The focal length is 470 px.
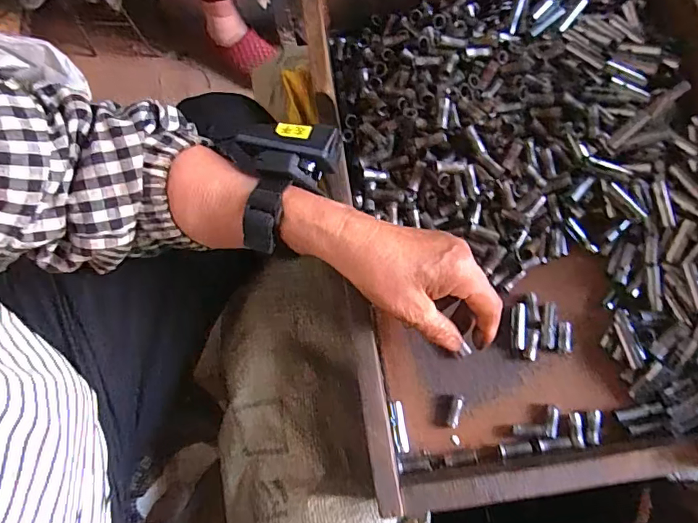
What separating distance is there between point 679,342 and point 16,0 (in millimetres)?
1233

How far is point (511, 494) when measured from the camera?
0.308 metres

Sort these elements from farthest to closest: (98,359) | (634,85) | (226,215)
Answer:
(98,359) → (634,85) → (226,215)

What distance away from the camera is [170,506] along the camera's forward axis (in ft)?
1.702

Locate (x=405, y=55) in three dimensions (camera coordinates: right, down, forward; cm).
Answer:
(5.1, -18.2, 41.0)

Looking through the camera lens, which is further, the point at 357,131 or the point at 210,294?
the point at 210,294

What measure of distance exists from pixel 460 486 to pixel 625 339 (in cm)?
17.8

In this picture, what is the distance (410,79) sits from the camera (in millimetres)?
402

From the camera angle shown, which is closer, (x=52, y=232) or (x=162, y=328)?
(x=52, y=232)

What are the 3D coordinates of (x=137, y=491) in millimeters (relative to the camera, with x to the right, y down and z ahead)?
(-198, 217, 455)

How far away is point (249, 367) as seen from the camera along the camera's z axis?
0.406 metres

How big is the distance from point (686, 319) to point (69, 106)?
479 millimetres

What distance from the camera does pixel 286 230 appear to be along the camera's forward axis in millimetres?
319

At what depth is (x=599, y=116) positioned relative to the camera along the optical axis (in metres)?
0.380

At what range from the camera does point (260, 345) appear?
0.409 meters

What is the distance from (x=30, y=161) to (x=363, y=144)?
0.776ft

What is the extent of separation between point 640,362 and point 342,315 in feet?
0.802

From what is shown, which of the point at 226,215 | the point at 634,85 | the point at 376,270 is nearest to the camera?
the point at 376,270

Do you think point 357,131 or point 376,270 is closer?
point 376,270

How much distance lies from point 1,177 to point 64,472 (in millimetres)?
177

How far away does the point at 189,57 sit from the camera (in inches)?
43.73

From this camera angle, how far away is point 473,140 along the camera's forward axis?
1.250 ft

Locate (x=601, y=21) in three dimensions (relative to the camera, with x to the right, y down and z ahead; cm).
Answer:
(22.5, -21.4, 40.3)
